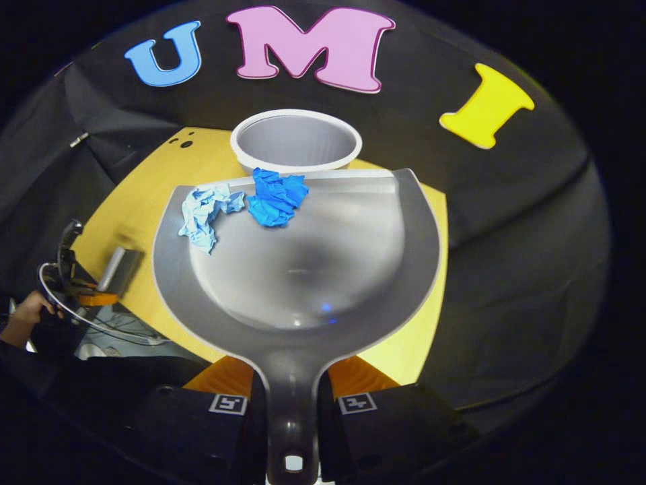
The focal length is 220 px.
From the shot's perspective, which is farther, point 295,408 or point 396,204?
point 396,204

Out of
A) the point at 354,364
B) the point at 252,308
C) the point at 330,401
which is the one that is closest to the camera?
the point at 330,401

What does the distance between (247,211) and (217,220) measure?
0.087 feet

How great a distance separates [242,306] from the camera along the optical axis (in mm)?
133

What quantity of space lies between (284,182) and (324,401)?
6.16 inches

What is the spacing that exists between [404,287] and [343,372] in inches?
2.84

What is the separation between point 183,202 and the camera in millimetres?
144

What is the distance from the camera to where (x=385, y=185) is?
16.7cm

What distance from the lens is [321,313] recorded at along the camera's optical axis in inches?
5.37

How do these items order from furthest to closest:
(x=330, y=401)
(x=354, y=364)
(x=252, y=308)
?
(x=252, y=308), (x=354, y=364), (x=330, y=401)

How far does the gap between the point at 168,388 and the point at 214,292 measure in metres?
0.091

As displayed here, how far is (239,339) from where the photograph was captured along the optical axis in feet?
0.354

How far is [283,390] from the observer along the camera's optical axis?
7.6 cm

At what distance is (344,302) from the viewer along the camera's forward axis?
141mm

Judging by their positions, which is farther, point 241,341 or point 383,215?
point 383,215

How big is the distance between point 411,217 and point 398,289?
2.47 inches

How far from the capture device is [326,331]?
125 millimetres

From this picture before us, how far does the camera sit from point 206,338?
0.096 meters

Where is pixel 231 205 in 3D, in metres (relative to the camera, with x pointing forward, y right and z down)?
(0.153, -0.070, -0.033)

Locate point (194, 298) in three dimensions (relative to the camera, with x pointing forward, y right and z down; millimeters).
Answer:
(120, -85, 42)

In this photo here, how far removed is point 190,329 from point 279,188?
0.125 metres

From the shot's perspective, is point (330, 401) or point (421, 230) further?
point (421, 230)

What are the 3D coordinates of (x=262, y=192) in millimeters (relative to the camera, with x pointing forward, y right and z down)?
(153, -45, -43)
